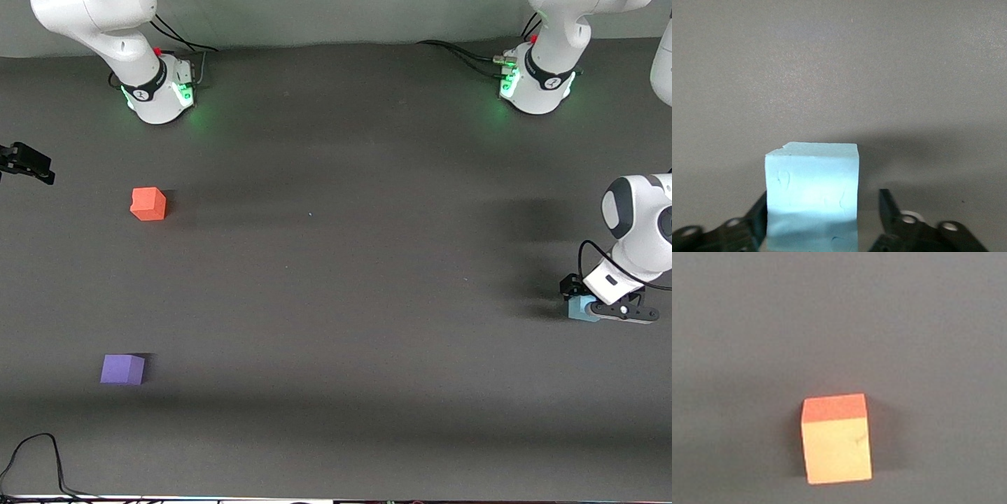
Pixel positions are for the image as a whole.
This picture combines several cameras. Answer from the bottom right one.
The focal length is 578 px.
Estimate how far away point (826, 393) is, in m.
0.570
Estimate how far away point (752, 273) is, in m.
0.539
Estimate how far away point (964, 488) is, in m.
0.596
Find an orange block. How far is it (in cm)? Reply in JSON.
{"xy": [836, 440], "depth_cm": 52.7}
